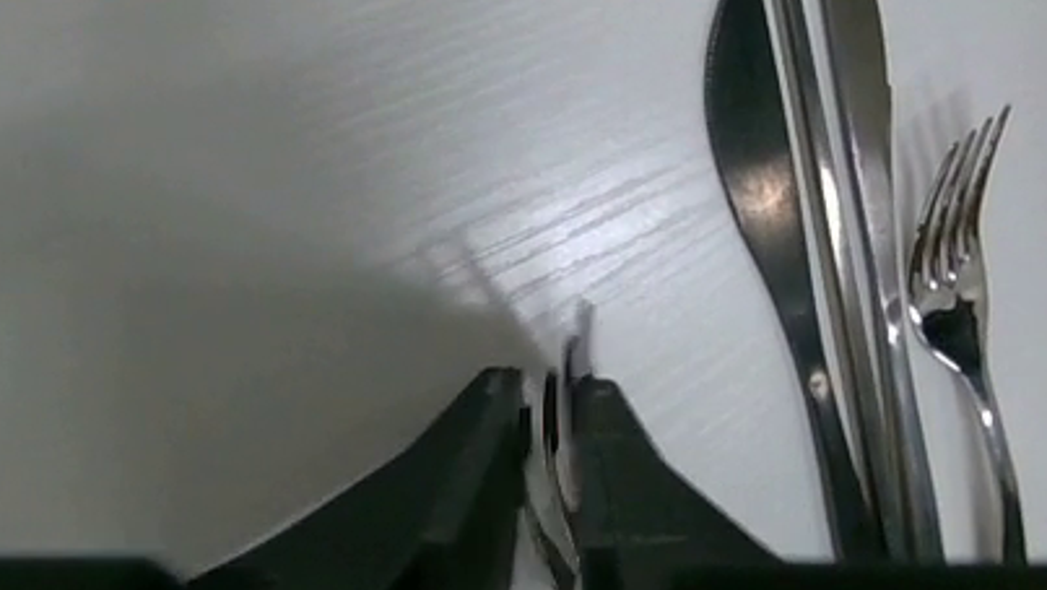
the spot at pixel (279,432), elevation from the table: 0.00 m
